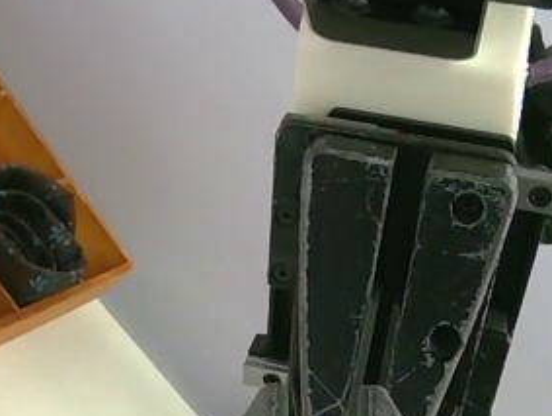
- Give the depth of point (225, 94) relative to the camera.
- From the viewpoint of this photo, point (225, 94) is 0.675 meters away.
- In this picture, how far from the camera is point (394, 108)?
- Point (394, 108) sits 0.200 meters from the camera.
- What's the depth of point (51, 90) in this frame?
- In camera coordinates, point (51, 90) has a depth of 0.694 meters.
